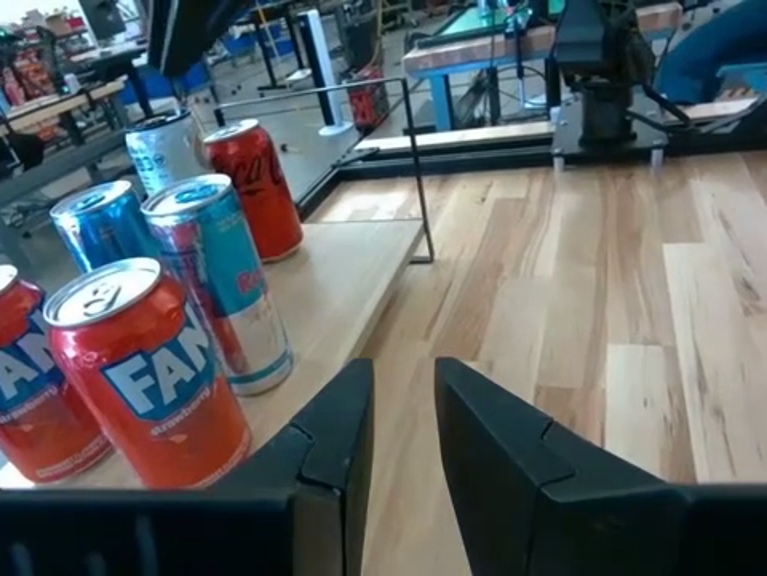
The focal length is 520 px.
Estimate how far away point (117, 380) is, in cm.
22.3
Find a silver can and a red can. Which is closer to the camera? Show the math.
Silver can: pixel (162, 136), depth: about 36.9 cm
Red can: pixel (240, 146), depth: about 44.1 cm
Depths: 36.9 < 44.1
Closer: silver can
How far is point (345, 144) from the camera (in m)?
3.92
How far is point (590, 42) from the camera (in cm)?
54.1
